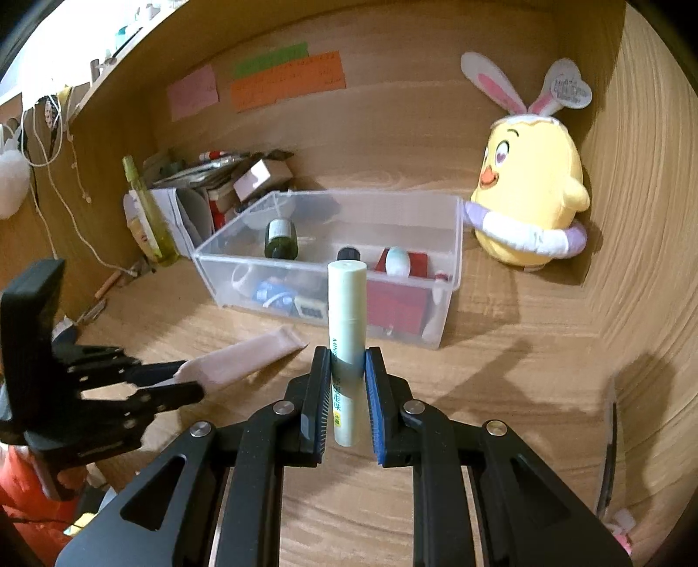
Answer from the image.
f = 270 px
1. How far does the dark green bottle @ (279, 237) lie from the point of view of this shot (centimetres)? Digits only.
31.0
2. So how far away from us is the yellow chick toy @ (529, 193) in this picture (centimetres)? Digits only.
19.8
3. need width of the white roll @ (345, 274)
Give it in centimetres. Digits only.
1.4
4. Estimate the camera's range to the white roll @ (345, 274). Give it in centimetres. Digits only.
10.5
